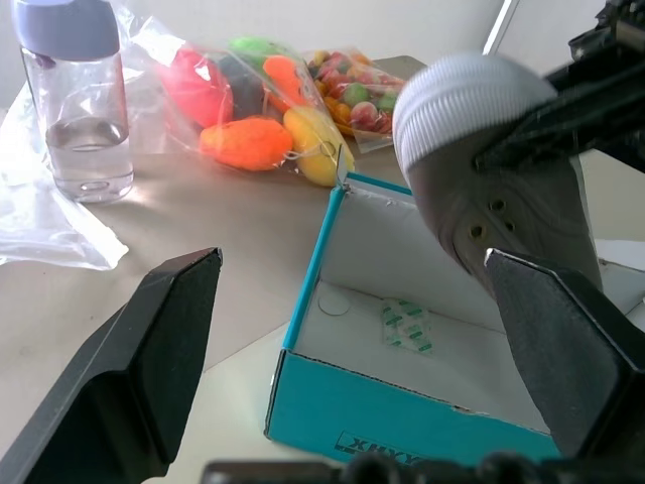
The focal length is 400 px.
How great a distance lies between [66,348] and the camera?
214 millimetres

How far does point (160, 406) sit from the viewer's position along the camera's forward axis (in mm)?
66

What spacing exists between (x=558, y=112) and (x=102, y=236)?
25.7 centimetres

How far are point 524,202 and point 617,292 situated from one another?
149 mm

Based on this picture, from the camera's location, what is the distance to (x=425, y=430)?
0.17m

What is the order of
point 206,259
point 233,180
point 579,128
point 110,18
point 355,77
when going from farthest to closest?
point 355,77 → point 233,180 → point 110,18 → point 579,128 → point 206,259

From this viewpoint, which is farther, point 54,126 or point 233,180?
point 233,180

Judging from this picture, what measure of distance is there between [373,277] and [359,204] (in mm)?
56

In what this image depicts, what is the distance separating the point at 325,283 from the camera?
0.27 m

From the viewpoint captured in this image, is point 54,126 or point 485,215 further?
point 54,126

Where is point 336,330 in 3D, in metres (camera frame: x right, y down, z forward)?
(0.008, 0.055, 0.249)

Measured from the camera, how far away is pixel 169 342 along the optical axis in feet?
0.23

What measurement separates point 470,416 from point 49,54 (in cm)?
29.0

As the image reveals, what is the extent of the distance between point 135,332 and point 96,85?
0.820 ft

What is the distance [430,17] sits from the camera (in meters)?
0.89

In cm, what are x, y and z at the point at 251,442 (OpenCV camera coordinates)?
(-3.6, 10.0, 19.7)

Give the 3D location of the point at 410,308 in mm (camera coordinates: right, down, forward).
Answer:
(60, 45, 273)

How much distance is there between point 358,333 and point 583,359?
7.48 inches

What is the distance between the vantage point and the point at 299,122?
13.88 inches

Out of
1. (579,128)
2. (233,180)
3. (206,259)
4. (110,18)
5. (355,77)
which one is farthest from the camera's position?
(355,77)

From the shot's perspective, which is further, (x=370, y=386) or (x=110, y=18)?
(x=110, y=18)

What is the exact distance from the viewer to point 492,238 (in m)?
0.16

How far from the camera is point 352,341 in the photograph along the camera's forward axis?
0.25 m
